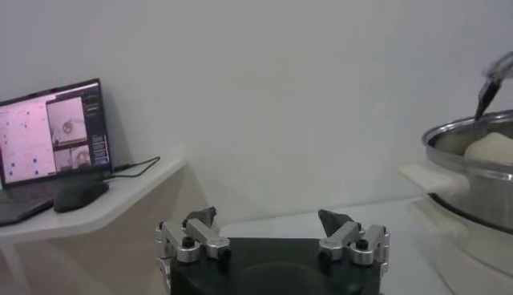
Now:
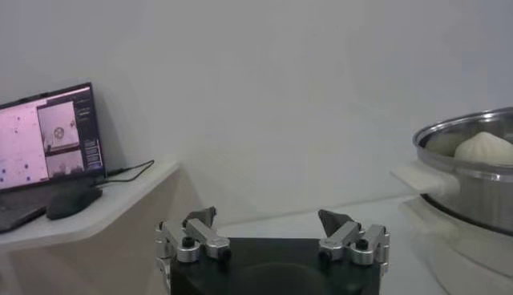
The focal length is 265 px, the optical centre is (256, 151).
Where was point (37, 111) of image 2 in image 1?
[46, 106]
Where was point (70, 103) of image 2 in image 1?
[79, 98]
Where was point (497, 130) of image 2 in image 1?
[508, 131]
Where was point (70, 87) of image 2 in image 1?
[79, 83]
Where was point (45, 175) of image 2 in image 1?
[52, 169]
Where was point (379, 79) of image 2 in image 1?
[387, 78]
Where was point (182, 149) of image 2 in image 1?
[188, 146]
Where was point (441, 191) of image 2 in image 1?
[450, 190]
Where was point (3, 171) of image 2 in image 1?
[12, 164]
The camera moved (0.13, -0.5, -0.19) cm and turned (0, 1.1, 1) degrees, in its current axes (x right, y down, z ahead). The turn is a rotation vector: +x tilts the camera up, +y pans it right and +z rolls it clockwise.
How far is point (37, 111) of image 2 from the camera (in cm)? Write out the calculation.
In image 1: (46, 106)
Lens distortion: small
With the camera's turn undone = (46, 106) rotated by (0, -1.1, -1) degrees = (37, 109)
Shift in y = 109 − 111 = -2 px, too small to triangulate
Depth by eye ≈ 69.8 cm
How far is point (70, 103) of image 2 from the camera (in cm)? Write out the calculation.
In image 1: (79, 98)
Lens distortion: small
With the camera's turn undone = (79, 98) rotated by (0, -1.1, -1) degrees = (71, 100)
Shift in y = 100 − 103 = -3 px, too small to triangulate
Depth by eye ≈ 68.6 cm
